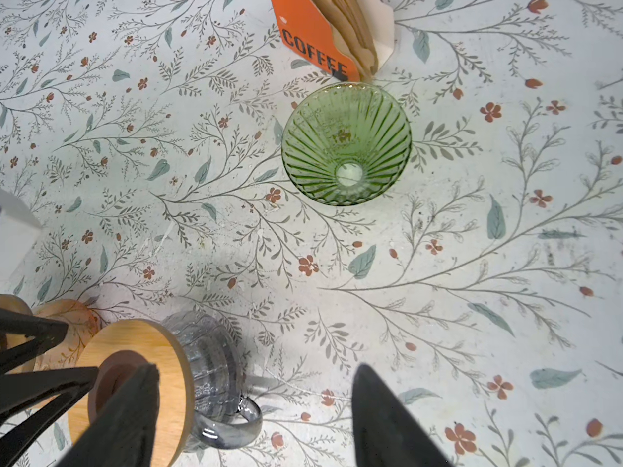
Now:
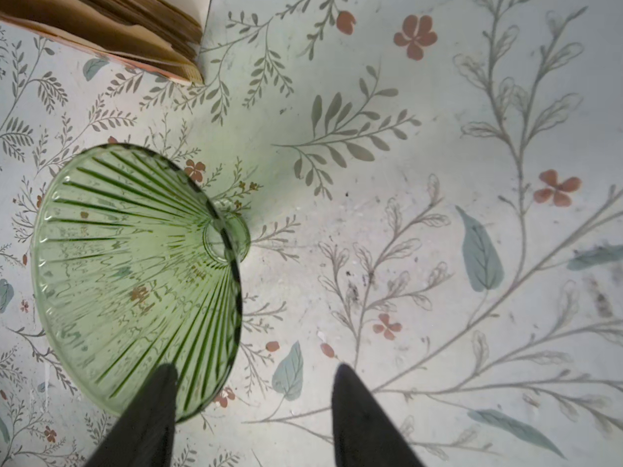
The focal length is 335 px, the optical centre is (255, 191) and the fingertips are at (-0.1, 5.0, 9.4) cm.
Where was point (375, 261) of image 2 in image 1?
[437, 210]
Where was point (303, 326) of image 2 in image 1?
[382, 236]
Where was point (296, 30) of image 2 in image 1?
[430, 88]
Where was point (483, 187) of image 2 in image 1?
[506, 188]
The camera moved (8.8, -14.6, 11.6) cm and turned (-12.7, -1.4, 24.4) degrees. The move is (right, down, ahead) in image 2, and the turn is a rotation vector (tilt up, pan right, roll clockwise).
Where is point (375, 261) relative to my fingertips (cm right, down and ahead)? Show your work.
Match in image 1: (437, 210)
Lens distortion: small
Corrected for the turn = (437, 210) rotated by (12.7, 1.4, -24.4) degrees = (430, 54)
Parallax in y = 54 − 261 = -207 px
Pixels from centre = 54 − 191 = -137 px
Depth = (focal length × move down − pixels from centre × move ahead) ÷ parallax = (335 × (-14.6) − (-137) × 11.6) ÷ (-207) = (-4891 − (-1589.2)) ÷ (-207) = -3301.8 ÷ (-207) = 16.0 cm
Right of the camera ≈ 5.7 cm
Down from the camera ≈ 3.1 cm
Offset = (right, down, depth) − fingertips = (5.7, 3.1, 16.0) − (-0.1, 5.0, 9.4) = (5.8, -1.9, 6.6) cm
Between the fingers? no
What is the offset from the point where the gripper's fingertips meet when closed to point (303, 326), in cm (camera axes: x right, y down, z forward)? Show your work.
Match in image 1: (382, 236)
Lens distortion: small
Corrected for the turn = (382, 236) rotated by (12.7, 1.4, -24.4) degrees = (385, 104)
Parallax in y = 104 − 326 = -222 px
Pixels from centre = 104 − 191 = -87 px
Depth = (focal length × move down − pixels from centre × move ahead) ÷ parallax = (335 × (-14.6) − (-87) × 11.6) ÷ (-222) = (-4891 − (-1009.2)) ÷ (-222) = -3881.8 ÷ (-222) = 17.5 cm
Right of the camera ≈ 2.5 cm
Down from the camera ≈ 6.6 cm
Offset = (right, down, depth) − fingertips = (2.5, 6.6, 17.5) − (-0.1, 5.0, 9.4) = (2.6, 1.6, 8.1) cm
Between the fingers? no
